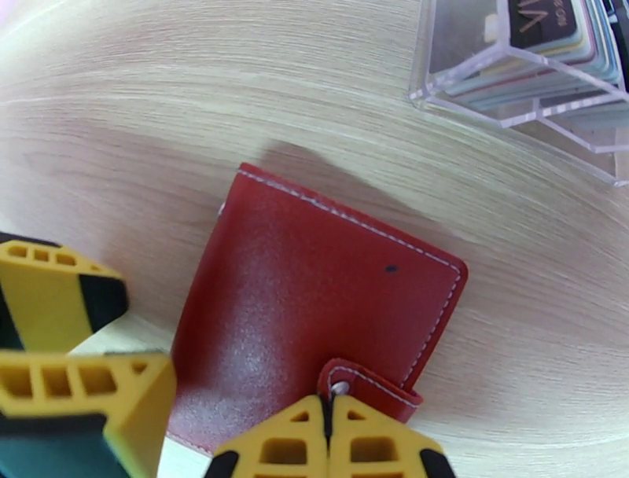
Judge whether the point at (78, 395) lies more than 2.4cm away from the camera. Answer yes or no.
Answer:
Yes
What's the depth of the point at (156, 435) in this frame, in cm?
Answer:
About 6.8cm
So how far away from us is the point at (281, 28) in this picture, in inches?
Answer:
About 4.1in
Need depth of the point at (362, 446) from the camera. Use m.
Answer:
About 0.068m
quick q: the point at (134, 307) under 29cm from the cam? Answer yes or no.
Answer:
Yes
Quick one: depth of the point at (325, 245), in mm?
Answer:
About 93mm
